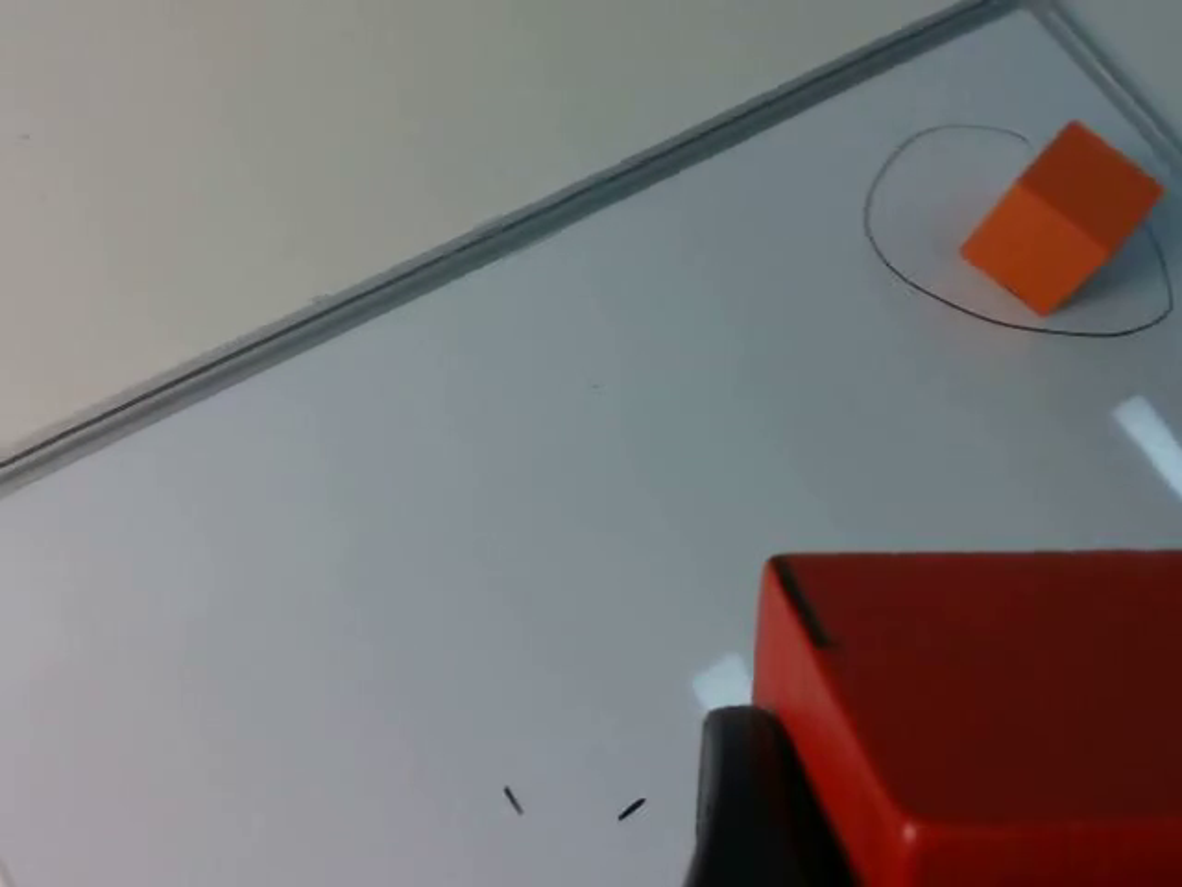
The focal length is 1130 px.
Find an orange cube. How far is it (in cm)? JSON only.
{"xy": [1081, 198], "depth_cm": 46.4}
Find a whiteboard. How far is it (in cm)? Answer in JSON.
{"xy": [433, 568], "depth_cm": 41.9}
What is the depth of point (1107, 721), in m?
0.088
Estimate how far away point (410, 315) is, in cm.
46.1
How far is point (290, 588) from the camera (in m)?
0.408
